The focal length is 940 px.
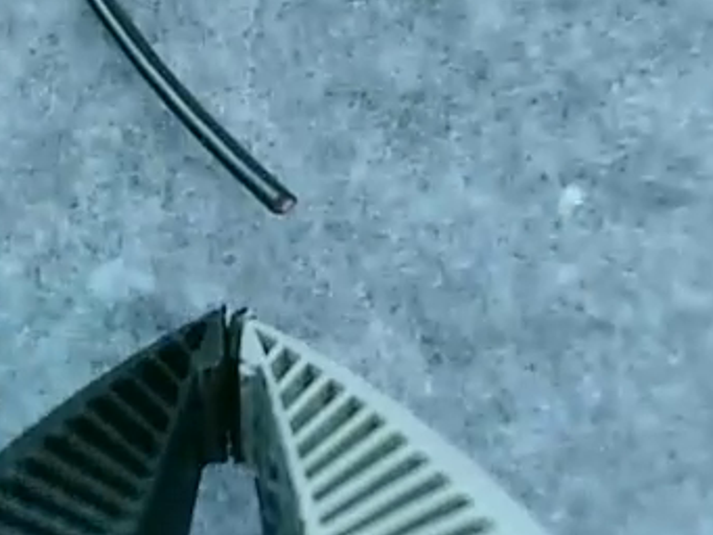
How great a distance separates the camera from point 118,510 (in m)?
0.093

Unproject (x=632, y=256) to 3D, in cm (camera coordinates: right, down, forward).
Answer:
(3.5, -0.2, 12.5)

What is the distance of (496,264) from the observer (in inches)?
4.97

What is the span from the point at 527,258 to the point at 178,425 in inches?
1.97

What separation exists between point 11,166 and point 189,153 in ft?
0.087

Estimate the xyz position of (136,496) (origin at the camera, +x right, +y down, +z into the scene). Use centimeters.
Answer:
(-2.2, 2.3, 9.6)

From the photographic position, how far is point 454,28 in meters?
0.127

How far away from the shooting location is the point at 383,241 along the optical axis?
128mm

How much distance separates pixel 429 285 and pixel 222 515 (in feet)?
0.139

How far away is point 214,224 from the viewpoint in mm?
130

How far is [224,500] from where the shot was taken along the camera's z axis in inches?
5.14

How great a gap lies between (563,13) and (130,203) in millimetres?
64

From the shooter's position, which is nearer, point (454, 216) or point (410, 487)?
point (410, 487)

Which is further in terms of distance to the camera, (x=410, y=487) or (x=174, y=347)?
(x=174, y=347)

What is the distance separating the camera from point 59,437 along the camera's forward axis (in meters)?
0.101

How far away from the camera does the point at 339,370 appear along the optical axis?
112 mm

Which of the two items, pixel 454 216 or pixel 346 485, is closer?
pixel 346 485

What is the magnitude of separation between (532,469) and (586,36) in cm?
5.7

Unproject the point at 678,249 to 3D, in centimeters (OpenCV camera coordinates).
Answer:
(4.1, -0.2, 12.4)

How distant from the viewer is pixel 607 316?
0.410 ft
